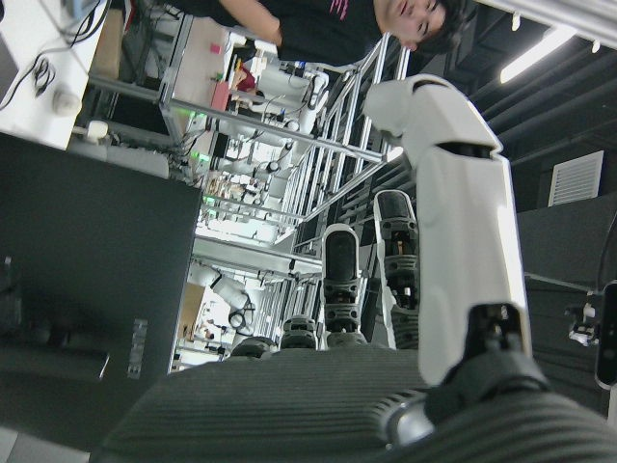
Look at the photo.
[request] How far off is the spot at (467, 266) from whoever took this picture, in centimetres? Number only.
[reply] 10.3
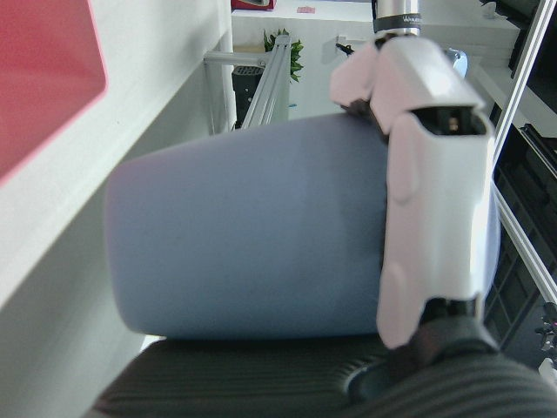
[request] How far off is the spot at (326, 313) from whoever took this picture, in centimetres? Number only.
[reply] 13.1
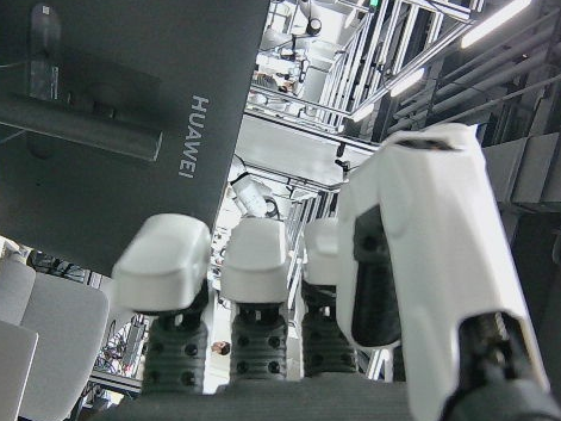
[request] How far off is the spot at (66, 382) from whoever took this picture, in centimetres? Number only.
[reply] 165.4
